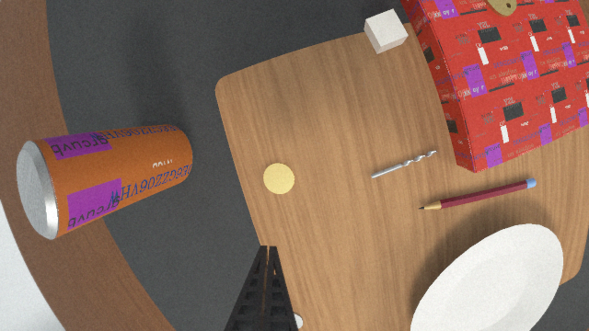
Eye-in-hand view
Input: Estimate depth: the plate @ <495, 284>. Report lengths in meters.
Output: Measured from the camera, the plate @ <495, 284> is 0.168 meters away.
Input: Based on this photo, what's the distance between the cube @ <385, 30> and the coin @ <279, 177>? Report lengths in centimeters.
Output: The 3D distance between the cube @ <385, 30> and the coin @ <279, 177> comes to 12.7 centimeters.
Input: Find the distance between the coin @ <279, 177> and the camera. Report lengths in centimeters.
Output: The coin @ <279, 177> has a depth from the camera of 19.1 centimeters.
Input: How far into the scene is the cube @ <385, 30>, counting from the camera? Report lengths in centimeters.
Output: The cube @ <385, 30> lies at roughly 14.1 centimeters from the camera.
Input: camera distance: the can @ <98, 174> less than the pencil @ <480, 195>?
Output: yes
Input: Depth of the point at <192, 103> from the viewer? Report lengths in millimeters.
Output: The depth of the point at <192, 103> is 198 millimeters.
